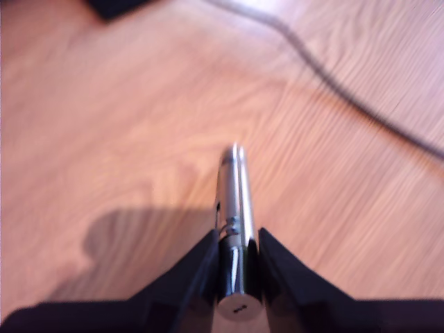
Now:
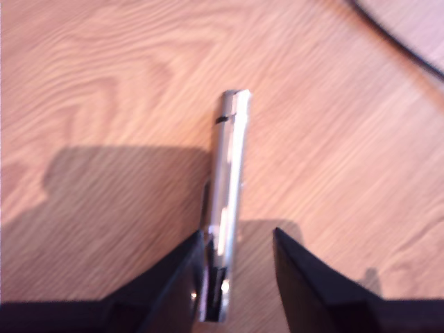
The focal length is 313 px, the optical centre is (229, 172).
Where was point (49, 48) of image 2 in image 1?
[94, 162]
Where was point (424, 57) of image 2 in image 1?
[422, 140]
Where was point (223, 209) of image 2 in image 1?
moved
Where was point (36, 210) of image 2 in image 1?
hidden
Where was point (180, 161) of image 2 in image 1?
hidden
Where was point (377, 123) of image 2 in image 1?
[389, 203]
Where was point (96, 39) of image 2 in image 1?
[132, 151]
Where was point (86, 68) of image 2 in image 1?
[125, 176]
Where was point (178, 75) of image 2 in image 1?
[203, 174]
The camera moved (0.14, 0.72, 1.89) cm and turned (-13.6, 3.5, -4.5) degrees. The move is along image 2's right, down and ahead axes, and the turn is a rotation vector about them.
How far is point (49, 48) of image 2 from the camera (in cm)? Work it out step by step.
Match in image 1: (94, 162)
Lens distortion: small
With the camera's turn undone = (94, 162) rotated by (13.6, -3.5, 4.5) degrees = (69, 72)
Parallax in y = 72 - 48 = 24 px
Pixels from centre = 72 - 172 = -100 px
Depth = (focal length * move down - pixels from centre * move ahead) / parallax = (313 * 0.72 - (-100) * 1.89) / 24 = (225.36 - (-189)) / 24 = 414.36 / 24 = 17.3 cm
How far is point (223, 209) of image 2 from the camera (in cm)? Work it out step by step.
Match in image 1: it moved, so can't triangulate
Depth by eye: about 14.4 cm
